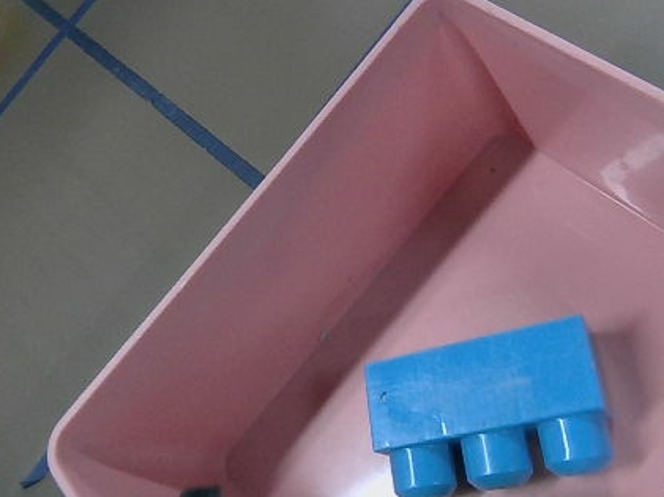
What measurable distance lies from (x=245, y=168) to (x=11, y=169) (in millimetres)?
195

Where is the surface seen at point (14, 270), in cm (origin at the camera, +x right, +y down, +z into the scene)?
(-20.5, 1.4, 49.1)

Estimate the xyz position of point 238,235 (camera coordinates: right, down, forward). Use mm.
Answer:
(-36, -5, 290)

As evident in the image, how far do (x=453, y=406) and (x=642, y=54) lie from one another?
0.20 meters

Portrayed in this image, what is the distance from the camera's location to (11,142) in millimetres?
539

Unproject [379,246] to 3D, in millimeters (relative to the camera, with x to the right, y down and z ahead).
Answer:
(23, -1, 353)

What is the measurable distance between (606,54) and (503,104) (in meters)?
0.07

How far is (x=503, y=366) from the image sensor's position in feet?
0.92

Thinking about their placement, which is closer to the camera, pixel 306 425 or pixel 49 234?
pixel 306 425

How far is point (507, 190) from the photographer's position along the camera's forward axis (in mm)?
348

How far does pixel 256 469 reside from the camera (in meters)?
0.36

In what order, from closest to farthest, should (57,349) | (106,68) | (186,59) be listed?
(57,349) → (186,59) → (106,68)

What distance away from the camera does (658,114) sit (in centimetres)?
22.9

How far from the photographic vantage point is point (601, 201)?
326 mm

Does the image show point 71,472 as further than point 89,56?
No

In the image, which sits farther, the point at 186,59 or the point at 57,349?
the point at 186,59

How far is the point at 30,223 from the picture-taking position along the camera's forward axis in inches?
19.68

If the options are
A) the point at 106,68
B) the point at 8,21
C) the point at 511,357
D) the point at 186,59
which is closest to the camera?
the point at 511,357

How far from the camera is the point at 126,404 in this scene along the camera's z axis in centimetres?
30.2

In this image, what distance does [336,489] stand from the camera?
1.126ft

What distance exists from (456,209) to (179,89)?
219 millimetres

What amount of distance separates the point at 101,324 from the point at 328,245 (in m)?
0.18

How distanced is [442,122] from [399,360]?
0.11 meters
